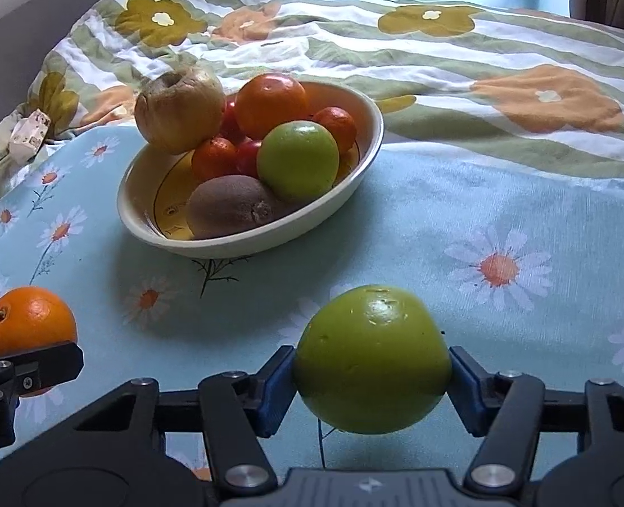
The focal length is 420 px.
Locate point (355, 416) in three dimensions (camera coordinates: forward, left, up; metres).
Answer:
(0.117, -0.012, -0.048)

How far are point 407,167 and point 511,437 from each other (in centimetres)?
24.6

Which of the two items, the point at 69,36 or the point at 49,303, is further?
the point at 69,36

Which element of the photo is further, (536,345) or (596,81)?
(596,81)

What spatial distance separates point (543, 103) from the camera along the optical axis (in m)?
0.61

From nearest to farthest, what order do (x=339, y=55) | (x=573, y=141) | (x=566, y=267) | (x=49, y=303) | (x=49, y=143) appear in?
(x=49, y=303)
(x=566, y=267)
(x=573, y=141)
(x=339, y=55)
(x=49, y=143)

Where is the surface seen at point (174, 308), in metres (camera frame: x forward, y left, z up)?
(0.249, 0.086, -0.033)

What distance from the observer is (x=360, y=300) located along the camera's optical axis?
0.408 ft

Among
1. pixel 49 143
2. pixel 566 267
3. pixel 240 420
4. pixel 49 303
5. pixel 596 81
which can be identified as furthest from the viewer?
pixel 49 143

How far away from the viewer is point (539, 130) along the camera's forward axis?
1.862 ft

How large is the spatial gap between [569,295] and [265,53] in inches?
38.82

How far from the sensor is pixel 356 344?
115 mm

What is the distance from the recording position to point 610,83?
0.63m

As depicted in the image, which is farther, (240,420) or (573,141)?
(573,141)

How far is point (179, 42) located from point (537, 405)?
1343 millimetres

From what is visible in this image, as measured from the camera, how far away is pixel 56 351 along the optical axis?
0.15 metres

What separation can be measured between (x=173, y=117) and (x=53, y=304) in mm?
162

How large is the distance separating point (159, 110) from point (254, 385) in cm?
23.9

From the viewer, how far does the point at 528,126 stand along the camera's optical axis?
57.4 cm

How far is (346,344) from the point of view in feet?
0.38

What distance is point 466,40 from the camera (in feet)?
2.70

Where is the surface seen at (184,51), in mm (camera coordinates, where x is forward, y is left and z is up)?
(1100, 392, 588)

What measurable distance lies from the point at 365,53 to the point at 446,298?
814 mm
